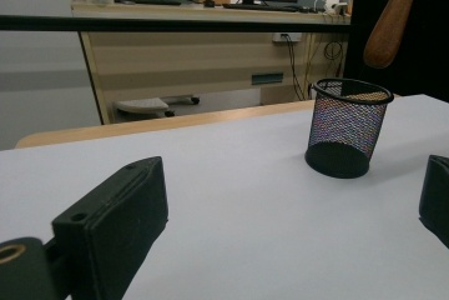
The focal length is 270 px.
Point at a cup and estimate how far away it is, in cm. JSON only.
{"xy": [352, 101], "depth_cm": 27.6}
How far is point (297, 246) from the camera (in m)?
0.229
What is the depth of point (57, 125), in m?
1.205
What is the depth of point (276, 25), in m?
1.166
